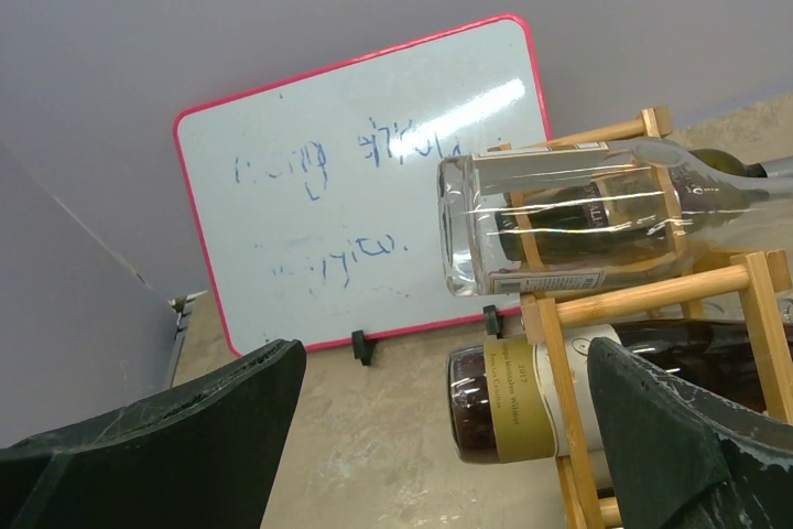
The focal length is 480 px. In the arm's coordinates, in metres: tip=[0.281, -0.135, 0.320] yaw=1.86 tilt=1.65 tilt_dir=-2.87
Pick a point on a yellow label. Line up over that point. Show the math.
Yellow label: at (524, 435)
Spot straight below the gripper: below the picture
Error right in the picture ≈ 0.009 m
Error up in the picture ≈ 0.039 m
Picture right, in the arm's axes = (cos(yaw), sin(yaw)) = (cos(1.86), sin(1.86)) = (-0.285, 0.958)
Picture up, in the arm's axes = (-sin(yaw), cos(yaw)) = (-0.958, -0.285)
Move = error right × picture right + error up × picture up = 0.009 × (-0.285, 0.958) + 0.039 × (-0.958, -0.285) = (-0.040, -0.002) m
New position = tip + move = (0.281, -0.135) + (-0.040, -0.002) = (0.241, -0.137) m
Length of the move = √((-0.040)² + (-0.002)²) = 0.040 m
Lined up before moving (within 0.02 m)? 0.040 ≥ 0.02, so no
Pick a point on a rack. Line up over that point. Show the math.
Rack: at (748, 272)
Spot straight below the gripper: below the picture
Error right in the picture ≈ 0.131 m
Error up in the picture ≈ 0.073 m
Picture right, in the arm's axes = (cos(yaw), sin(yaw)) = (cos(1.86), sin(1.86)) = (-0.285, 0.958)
Picture up, in the arm's axes = (-sin(yaw), cos(yaw)) = (-0.958, -0.285)
Move = error right × picture right + error up × picture up = 0.131 × (-0.285, 0.958) + 0.073 × (-0.958, -0.285) = (-0.107, 0.105) m
New position = tip + move = (0.281, -0.135) + (-0.107, 0.105) = (0.174, -0.030) m
Length of the move = √((-0.107)² + 0.105²) = 0.150 m
Lined up before moving (within 0.02 m)? 0.150 ≥ 0.02, so no
